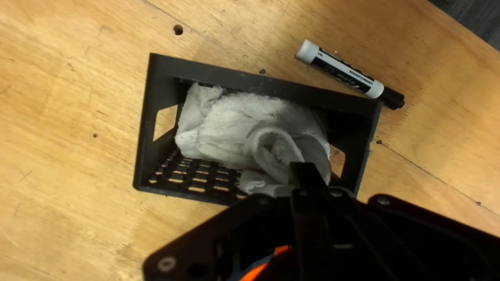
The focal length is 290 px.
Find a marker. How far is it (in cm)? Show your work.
Pixel: (311, 54)
Endpoints: (299, 47), (402, 106)
Size in the image = sqrt((402 - 299)^2 + (106 - 47)^2) = 119 px
True size ≈ 11.9 cm
Depth = focal length * true size / size in the image = 290 * 11.9 / 119 = 29.0 cm
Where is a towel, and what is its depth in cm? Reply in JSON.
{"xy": [249, 131], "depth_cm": 19.9}
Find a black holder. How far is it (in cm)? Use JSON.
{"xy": [172, 171], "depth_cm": 20.2}
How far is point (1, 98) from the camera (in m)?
0.28
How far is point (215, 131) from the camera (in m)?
0.21
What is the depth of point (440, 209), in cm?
32.9
